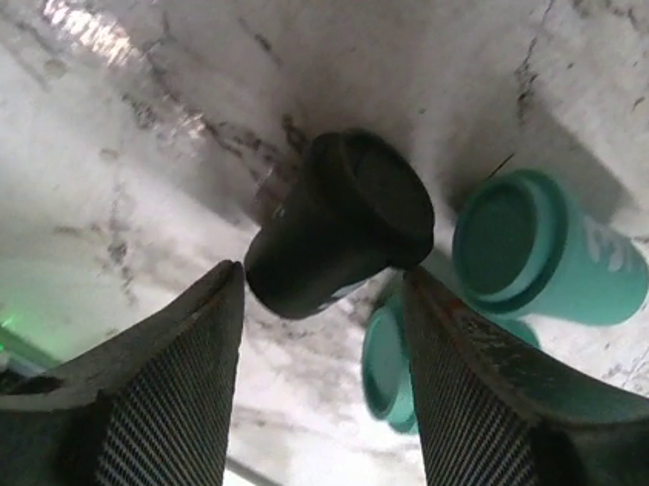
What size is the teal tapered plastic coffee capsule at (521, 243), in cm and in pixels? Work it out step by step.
True size ≈ 4.5 cm
Endpoints: (455, 239), (639, 252)
Size in pixels = √((639 - 455)² + (252 - 239)²) = 184 px
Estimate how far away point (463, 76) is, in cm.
14.3
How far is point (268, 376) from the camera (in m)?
0.190
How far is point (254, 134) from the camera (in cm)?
14.9
